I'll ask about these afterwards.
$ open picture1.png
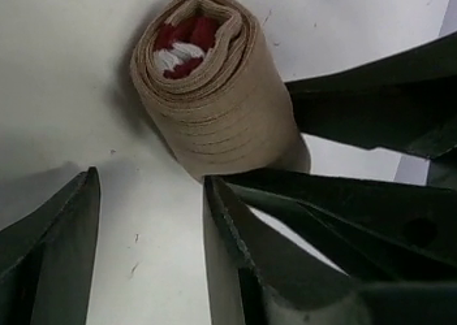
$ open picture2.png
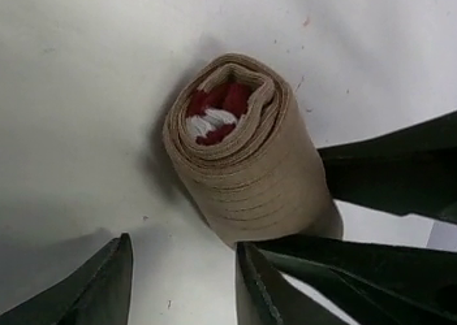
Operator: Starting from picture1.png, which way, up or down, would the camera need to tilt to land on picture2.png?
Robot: Up
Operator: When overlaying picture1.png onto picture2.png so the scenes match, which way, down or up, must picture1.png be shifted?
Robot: Down
